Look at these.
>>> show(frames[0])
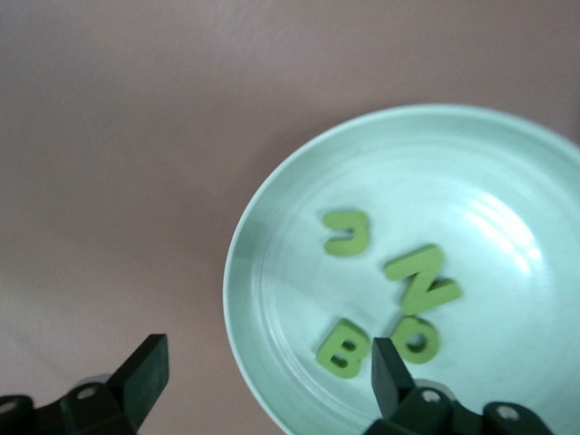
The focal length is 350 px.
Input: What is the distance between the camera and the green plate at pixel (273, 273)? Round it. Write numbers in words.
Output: Twenty centimetres.
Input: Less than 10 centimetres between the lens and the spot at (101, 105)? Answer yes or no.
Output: No.
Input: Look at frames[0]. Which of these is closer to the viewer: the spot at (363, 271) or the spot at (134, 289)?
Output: The spot at (363, 271).
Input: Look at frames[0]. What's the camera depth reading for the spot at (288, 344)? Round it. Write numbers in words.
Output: Twenty centimetres.
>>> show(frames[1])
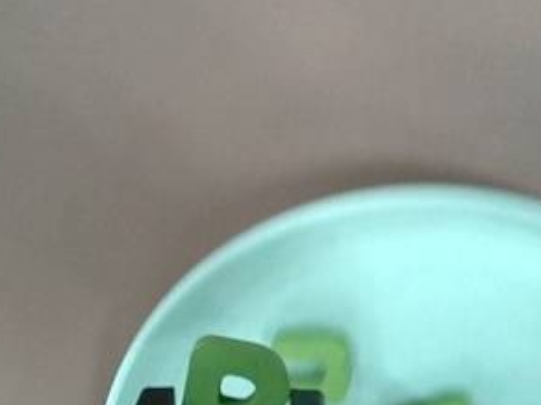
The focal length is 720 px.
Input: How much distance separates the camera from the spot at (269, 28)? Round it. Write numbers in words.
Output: Twenty-two centimetres.
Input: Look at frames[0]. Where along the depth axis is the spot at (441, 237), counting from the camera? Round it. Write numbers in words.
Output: Eighteen centimetres.
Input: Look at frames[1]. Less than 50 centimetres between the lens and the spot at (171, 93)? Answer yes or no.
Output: Yes.
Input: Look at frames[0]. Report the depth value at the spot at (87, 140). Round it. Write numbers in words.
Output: Twenty-three centimetres.
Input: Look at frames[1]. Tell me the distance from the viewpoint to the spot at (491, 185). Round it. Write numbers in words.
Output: Twenty-one centimetres.
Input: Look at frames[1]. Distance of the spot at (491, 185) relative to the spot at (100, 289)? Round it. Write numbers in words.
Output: Thirteen centimetres.
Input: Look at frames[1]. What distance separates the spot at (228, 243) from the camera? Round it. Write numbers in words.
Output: Twenty-three centimetres.
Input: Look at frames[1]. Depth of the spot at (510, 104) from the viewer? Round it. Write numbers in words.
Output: Twenty-one centimetres.
